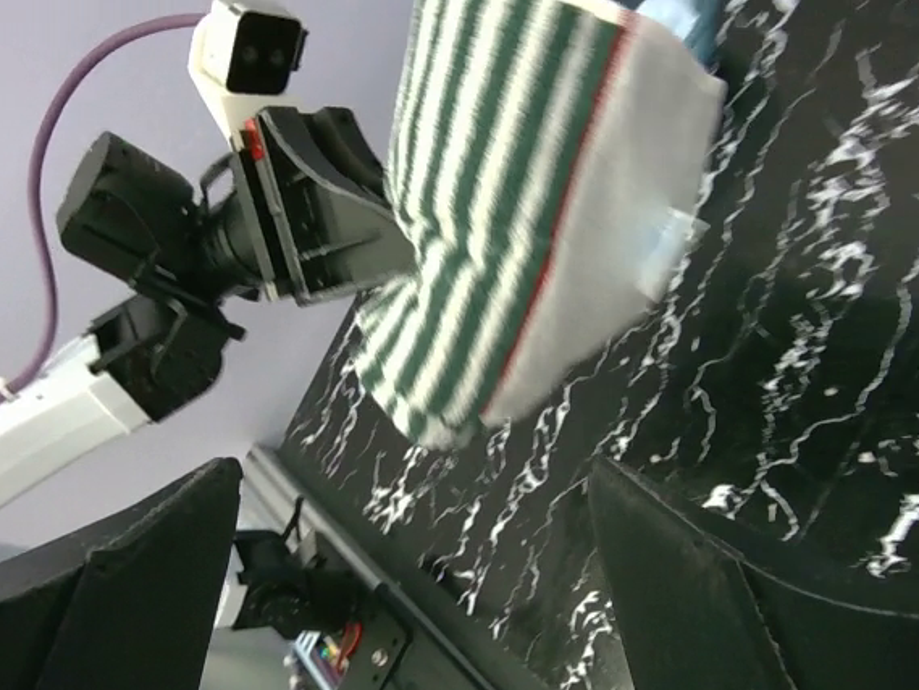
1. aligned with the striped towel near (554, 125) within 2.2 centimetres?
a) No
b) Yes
a
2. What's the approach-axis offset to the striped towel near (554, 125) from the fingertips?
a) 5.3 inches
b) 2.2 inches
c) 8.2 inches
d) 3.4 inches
a
